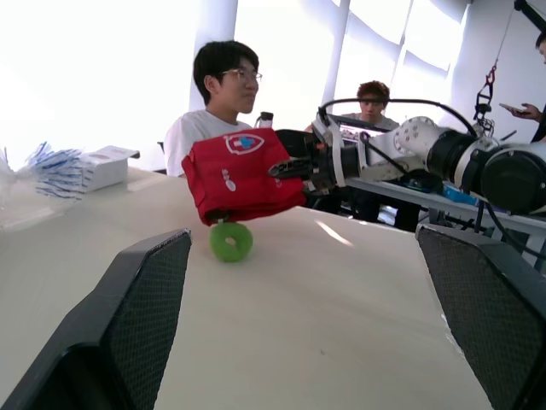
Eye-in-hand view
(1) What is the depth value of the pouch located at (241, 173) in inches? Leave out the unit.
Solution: 18.6
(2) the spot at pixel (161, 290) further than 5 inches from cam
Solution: No
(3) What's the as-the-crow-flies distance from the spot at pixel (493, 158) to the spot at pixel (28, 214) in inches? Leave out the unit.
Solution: 23.7
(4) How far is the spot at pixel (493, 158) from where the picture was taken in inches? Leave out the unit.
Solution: 13.8
